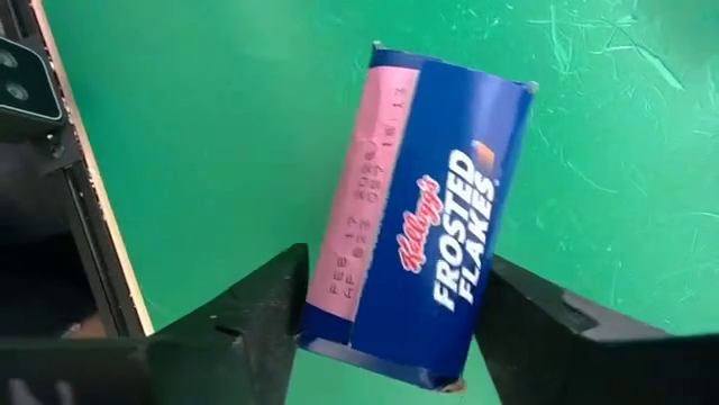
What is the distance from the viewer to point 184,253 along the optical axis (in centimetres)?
21.5

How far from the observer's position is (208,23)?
0.226 meters

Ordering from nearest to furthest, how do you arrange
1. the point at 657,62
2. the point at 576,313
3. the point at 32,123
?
the point at 576,313 < the point at 32,123 < the point at 657,62

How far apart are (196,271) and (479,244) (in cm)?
18.5

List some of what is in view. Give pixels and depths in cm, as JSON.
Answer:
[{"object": "upright blue cereal box", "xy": [421, 214], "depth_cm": 7.6}]

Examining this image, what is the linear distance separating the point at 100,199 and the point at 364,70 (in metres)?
0.173

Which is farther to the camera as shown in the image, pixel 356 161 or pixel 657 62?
pixel 657 62

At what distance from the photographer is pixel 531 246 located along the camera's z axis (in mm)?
201

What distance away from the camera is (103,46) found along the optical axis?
0.756 feet

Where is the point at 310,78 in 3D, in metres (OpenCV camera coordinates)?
(-0.029, -0.075, 0.219)

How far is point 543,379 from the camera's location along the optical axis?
0.221ft

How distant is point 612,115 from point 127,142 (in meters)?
0.288

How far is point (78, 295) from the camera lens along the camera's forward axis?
0.687ft

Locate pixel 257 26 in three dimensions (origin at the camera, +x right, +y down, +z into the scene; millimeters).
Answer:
(-62, -108, 223)

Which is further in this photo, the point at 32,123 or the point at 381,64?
the point at 32,123

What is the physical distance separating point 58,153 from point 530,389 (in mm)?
251

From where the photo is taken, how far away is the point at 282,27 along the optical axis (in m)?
0.222

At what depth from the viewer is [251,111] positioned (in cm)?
22.0
